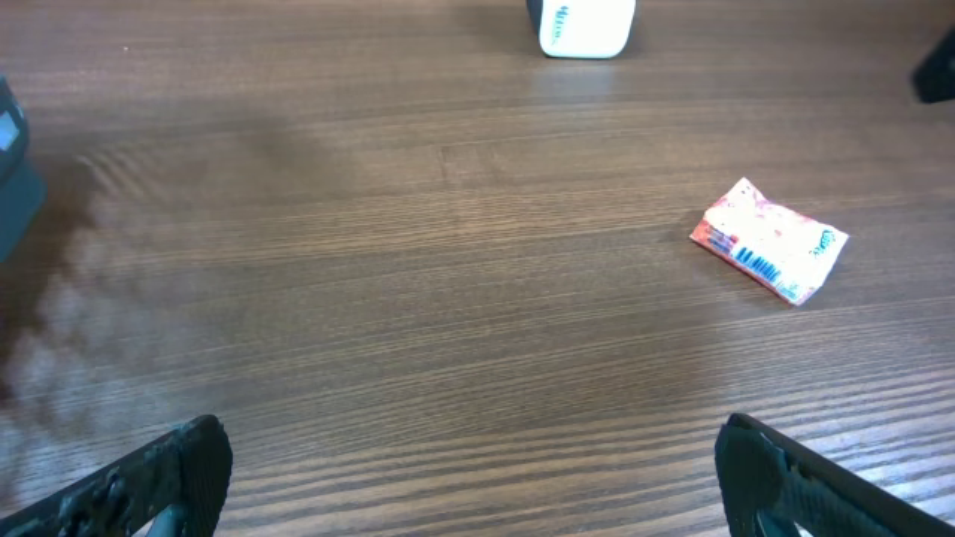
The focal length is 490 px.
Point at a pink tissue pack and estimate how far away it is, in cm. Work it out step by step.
Location: (770, 240)
Edges: (747, 274), (788, 210)
Apparent size = √((788 − 747)² + (274 − 210)²) = 76 px
True size ≈ 4.7 cm
Depth = focal length × true size / apparent size = 490 × 4.7 / 76 = 30.3 cm
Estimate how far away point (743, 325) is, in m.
0.28
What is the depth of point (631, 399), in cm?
24.4
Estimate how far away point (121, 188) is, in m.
0.32
